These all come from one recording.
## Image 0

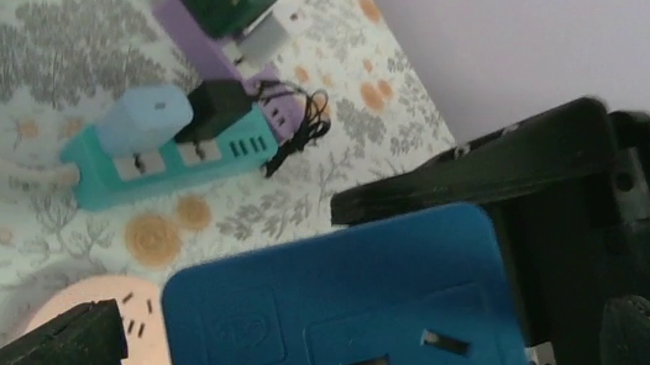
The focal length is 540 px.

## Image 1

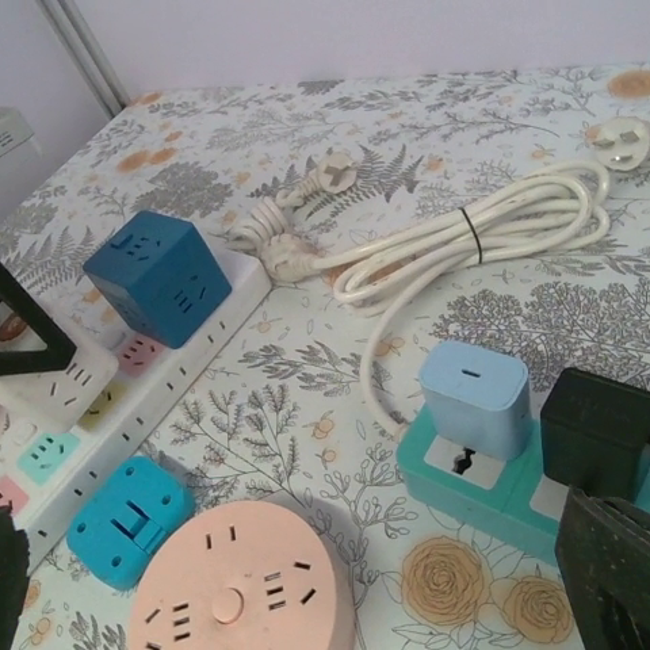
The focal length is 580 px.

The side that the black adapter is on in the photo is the right.
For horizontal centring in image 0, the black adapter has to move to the right.
